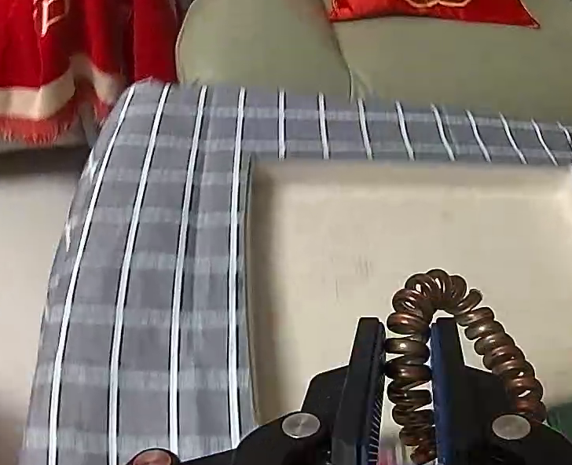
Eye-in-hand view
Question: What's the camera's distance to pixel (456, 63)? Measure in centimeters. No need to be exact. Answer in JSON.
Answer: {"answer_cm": 70}

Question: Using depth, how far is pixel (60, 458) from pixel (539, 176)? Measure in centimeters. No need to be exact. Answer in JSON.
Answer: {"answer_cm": 43}

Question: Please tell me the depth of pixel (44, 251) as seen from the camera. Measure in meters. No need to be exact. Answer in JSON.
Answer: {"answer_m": 1.01}

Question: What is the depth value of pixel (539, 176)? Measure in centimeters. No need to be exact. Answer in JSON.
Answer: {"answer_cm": 39}

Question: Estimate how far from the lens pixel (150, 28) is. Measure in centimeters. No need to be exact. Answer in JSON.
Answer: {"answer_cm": 77}

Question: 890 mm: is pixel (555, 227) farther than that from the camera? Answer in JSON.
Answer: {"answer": false}

